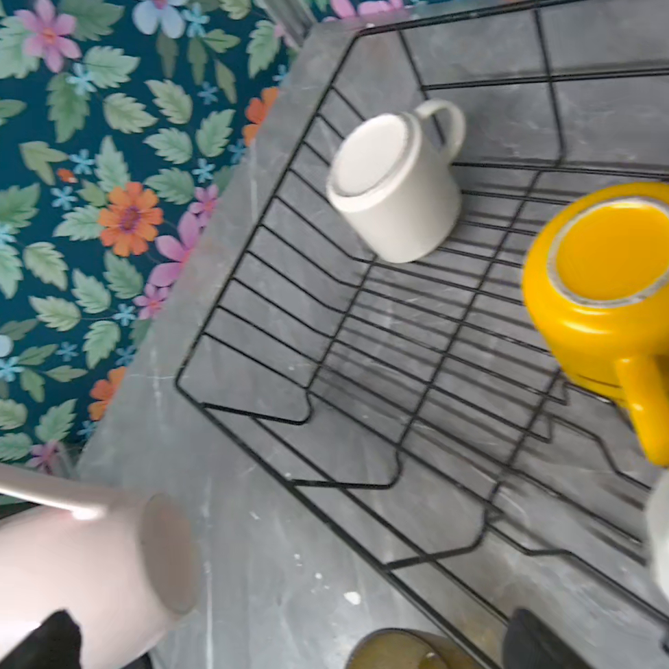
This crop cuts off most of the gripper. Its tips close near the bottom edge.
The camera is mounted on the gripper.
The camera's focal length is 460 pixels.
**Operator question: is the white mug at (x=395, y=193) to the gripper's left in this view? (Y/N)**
N

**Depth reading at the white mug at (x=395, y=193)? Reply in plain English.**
335 millimetres, roughly.

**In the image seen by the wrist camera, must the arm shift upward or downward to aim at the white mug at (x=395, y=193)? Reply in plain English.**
Up, in the camera frame.

